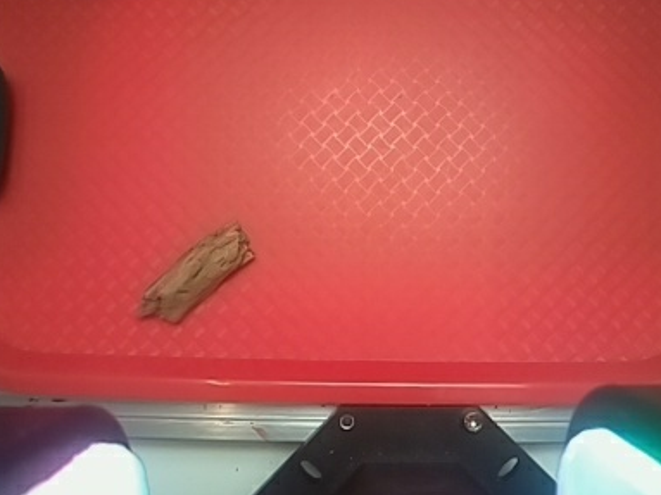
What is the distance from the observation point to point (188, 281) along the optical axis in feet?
0.87

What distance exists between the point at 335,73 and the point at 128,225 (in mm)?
124

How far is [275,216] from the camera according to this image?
272 mm

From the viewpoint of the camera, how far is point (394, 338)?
26.7 cm

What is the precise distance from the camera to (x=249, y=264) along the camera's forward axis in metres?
0.27

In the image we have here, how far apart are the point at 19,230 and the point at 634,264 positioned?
0.976 ft

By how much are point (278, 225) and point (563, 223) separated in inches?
5.37

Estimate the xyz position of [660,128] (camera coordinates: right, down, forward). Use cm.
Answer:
(16.4, -5.9, 27.4)

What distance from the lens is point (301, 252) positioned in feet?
0.89

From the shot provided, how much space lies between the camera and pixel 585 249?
0.884ft

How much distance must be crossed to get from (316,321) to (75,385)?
11.3 centimetres

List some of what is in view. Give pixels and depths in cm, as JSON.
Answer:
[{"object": "wood chip", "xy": [195, 273], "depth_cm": 26.5}]

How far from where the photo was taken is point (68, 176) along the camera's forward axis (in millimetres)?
274

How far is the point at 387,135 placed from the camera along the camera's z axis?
0.27m

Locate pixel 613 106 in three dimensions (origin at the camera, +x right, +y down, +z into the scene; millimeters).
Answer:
(140, -70, 274)
